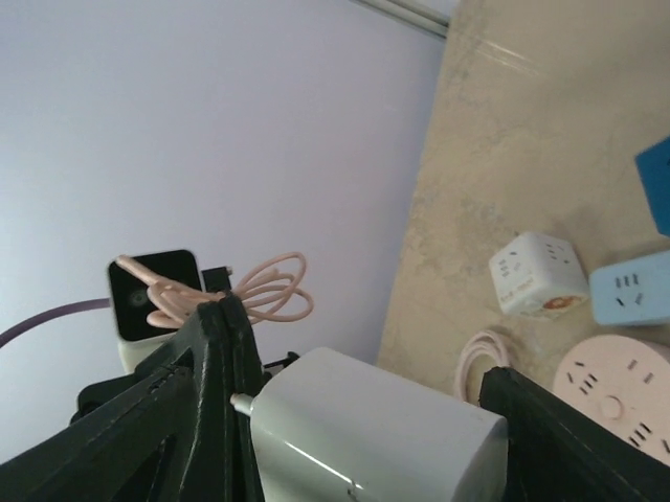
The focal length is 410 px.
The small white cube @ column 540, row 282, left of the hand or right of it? To line up with the small white cube @ column 540, row 282, the gripper must shift right.
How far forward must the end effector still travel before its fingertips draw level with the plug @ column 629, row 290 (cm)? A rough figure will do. Along where the gripper points, the separation between its tips and the plug @ column 629, row 290 is 18 cm.
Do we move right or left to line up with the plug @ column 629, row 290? Horizontally, the plug @ column 629, row 290 is offset from the gripper to the right.
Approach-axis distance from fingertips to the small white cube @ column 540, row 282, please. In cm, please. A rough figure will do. Looking down the gripper's axis, the fingertips are behind the small white cube @ column 540, row 282 by 21 cm.
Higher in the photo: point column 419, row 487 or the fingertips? The fingertips are higher in the photo.
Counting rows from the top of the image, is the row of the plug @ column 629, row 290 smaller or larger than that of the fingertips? The row number is smaller for the plug @ column 629, row 290.
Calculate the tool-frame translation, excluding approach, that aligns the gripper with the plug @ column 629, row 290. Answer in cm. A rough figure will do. The sideways and vertical offset from the gripper's axis to the plug @ column 629, row 290 is 21 cm to the right and 8 cm down.
